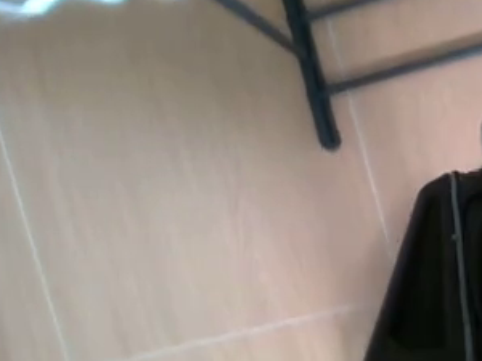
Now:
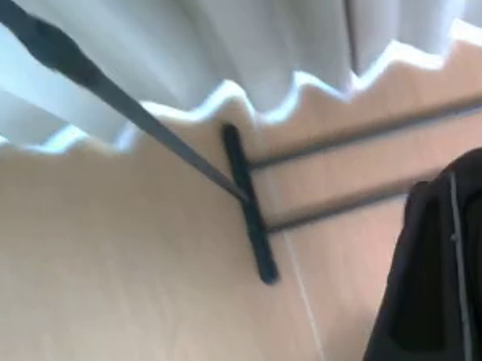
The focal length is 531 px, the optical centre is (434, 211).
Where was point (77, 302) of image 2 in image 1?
[146, 162]
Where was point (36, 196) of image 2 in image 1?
[100, 51]
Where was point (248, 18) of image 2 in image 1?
out of view
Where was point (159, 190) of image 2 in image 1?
[217, 44]
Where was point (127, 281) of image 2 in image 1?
[191, 142]
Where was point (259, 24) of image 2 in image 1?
out of view
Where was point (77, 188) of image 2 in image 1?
[137, 42]
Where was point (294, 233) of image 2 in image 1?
[358, 94]
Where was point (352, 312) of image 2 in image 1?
[419, 184]
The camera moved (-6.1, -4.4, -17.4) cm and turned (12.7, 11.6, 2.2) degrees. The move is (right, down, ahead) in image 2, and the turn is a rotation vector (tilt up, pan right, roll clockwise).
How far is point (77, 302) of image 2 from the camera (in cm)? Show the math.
In image 1: (146, 162)
Lens distortion: too large to triangulate
Depth ≈ 121.8 cm
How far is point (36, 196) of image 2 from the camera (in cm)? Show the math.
In image 1: (100, 51)
Lens distortion: too large to triangulate
Depth ≈ 125.4 cm
